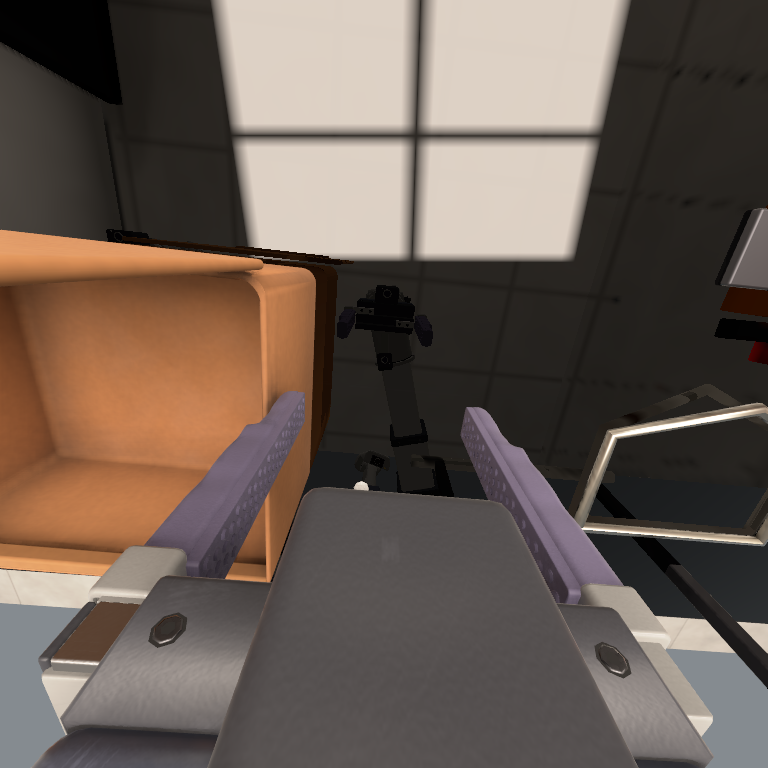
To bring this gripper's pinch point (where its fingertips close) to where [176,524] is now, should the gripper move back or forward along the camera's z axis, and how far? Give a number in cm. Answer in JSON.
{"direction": "back", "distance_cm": 8.9}

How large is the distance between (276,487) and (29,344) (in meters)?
0.237

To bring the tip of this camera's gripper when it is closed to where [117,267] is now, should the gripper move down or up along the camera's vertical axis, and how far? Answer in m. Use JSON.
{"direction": "up", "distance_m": 0.036}

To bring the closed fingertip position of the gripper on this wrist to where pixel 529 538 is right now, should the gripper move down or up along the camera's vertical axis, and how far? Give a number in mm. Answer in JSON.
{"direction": "down", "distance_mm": 28}

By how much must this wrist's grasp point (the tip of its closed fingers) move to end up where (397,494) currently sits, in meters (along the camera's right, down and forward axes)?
(0.002, 0.001, -0.119)

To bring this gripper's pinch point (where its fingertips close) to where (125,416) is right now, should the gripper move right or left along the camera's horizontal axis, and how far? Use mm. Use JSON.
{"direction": "left", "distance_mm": 216}

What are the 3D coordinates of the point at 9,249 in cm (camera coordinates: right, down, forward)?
(-5.7, -2.0, 5.0)

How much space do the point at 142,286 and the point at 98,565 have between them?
0.597 feet

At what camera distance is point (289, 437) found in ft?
0.459

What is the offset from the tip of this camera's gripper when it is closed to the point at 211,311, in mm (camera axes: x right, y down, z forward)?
(-128, -69, 75)

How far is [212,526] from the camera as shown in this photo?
80 millimetres

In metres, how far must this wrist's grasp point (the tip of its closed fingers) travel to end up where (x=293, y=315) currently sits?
0.075

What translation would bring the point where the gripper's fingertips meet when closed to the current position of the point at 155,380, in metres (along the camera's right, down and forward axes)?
(-0.183, -0.018, 0.094)

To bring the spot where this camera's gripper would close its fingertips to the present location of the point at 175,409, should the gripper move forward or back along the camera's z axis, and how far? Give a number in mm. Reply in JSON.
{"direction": "forward", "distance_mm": 103}

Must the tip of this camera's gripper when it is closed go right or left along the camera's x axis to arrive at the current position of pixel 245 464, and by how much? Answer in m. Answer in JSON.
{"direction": "left", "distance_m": 0.044}

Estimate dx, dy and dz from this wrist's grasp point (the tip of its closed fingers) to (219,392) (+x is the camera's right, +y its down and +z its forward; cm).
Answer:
(-13.4, -0.9, 9.7)

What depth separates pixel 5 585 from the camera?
1423mm

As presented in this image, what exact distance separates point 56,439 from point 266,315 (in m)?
0.279

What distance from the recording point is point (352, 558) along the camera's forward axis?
0.122 feet

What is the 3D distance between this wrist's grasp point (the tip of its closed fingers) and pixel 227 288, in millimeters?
157
